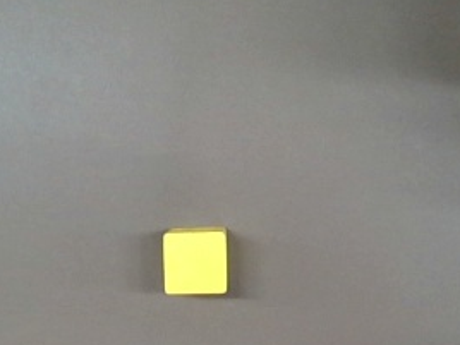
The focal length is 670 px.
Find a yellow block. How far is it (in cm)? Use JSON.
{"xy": [194, 251], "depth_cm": 53.1}
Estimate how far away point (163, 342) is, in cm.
59.5
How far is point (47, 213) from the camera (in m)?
0.587
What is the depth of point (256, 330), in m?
0.587
